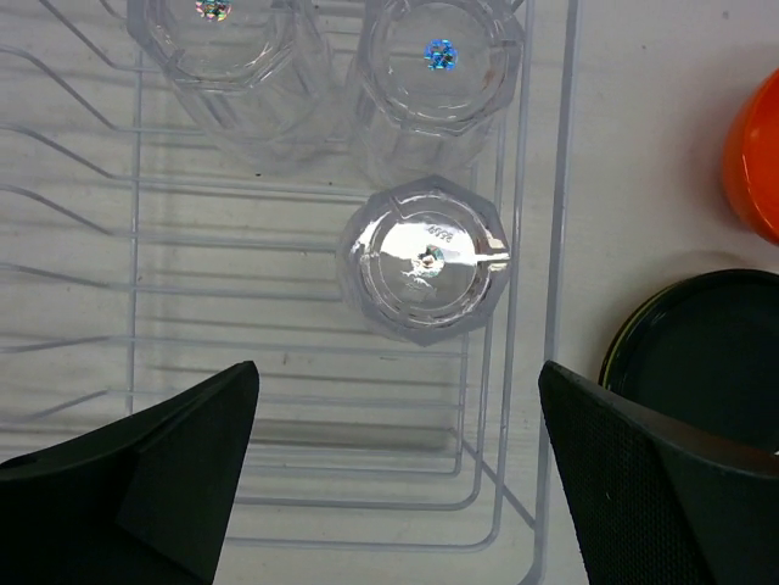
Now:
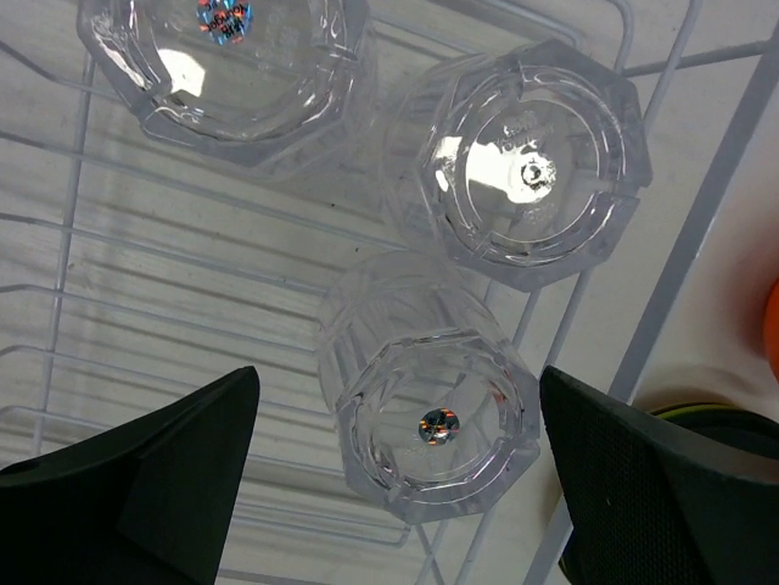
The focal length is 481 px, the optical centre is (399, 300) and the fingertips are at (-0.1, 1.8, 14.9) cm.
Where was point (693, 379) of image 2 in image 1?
[692, 266]
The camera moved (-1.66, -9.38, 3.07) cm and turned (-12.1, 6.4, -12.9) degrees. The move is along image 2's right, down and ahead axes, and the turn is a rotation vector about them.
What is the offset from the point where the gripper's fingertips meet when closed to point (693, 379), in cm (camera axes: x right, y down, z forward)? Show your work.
Same point in image 1: (692, 266)
Lens distortion: small
With the camera's turn undone = (692, 266) rotated by (12.1, -6.4, 12.9) degrees = (640, 226)
Parallax in y = 226 - 379 = -153 px
Pixels from centre = 226 - 300 = -74 px
Depth = (focal length * move down - pixels from centre * move ahead) / parallax = (481 * (-9.38) - (-74) * 3.07) / (-153) = (-4511.78 - (-227.18)) / (-153) = -4284.6 / (-153) = 28.0 cm
Right of the camera ≈ 17.4 cm
Down from the camera ≈ 4.7 cm
From the fingertips = (right, down, depth) - fingertips = (17.4, 4.7, 28.0) - (-0.1, 1.8, 14.9) = (17.5, 2.9, 13.1) cm
Is that point where the fingertips would close? no
